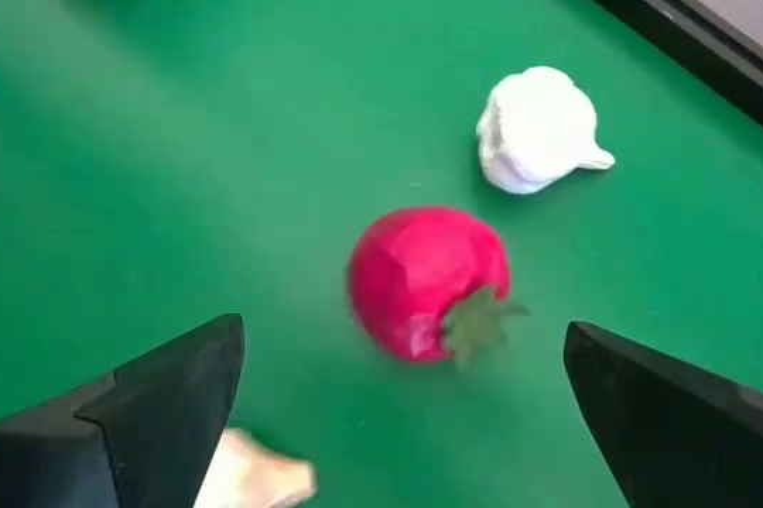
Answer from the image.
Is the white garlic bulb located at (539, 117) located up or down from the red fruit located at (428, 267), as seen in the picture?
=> up
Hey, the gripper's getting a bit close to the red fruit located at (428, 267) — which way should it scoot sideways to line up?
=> right
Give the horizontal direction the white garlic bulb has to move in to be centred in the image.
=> left
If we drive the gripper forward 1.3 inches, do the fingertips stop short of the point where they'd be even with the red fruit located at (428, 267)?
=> yes
